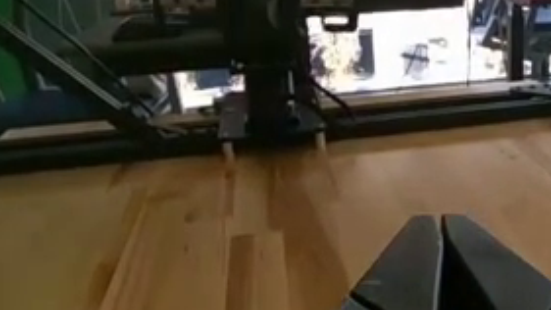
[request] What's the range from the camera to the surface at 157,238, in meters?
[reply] Estimated at 0.57 m.
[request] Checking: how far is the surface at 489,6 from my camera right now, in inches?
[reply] Approximately 111 in.
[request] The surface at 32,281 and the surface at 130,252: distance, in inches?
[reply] Just about 3 in.
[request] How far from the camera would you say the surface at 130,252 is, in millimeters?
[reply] Somewhere near 553 mm.
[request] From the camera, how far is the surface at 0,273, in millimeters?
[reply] About 544 mm.
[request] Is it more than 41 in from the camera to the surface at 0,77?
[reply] Yes
